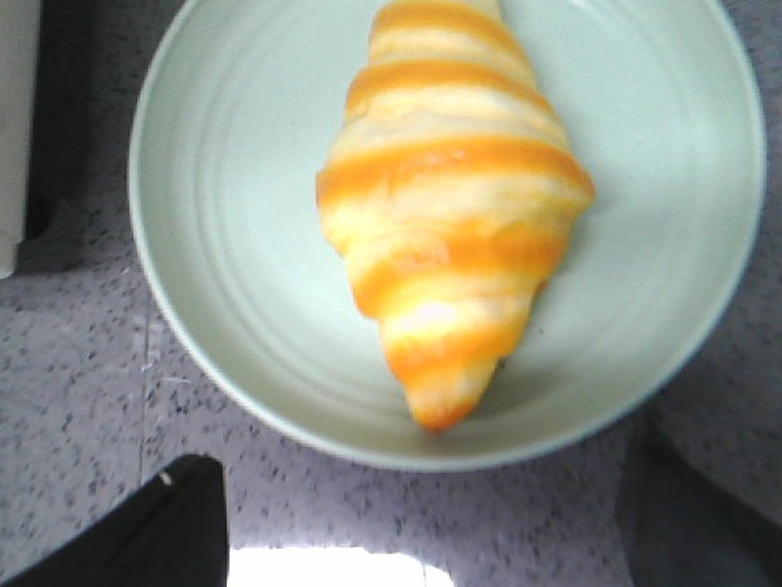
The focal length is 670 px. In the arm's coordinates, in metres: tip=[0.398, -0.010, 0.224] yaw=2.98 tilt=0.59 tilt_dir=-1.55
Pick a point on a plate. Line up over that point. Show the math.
Plate: pixel (649, 79)
Spot straight below the gripper: (459, 484)
Gap right in the picture ≈ 0.068 m
Gap up in the picture ≈ 0.131 m
Picture right, in the arm's axes = (cos(yaw), sin(yaw)) = (cos(2.98), sin(2.98)) = (-0.987, 0.161)
Picture up, in the arm's axes = (-sin(yaw), cos(yaw)) = (-0.161, -0.987)
Move = gap right · picture right + gap up · picture up = 0.068 · (-0.987, 0.161) + 0.131 · (-0.161, -0.987) = (-0.088, -0.118) m
Target = tip + move = (0.398, -0.010) + (-0.088, -0.118) = (0.310, -0.128) m
Length of the move = √((-0.088)² + (-0.118)²) = 0.147 m
Lined up to begin with (within 0.02 m)? 0.147 ≥ 0.02, so no
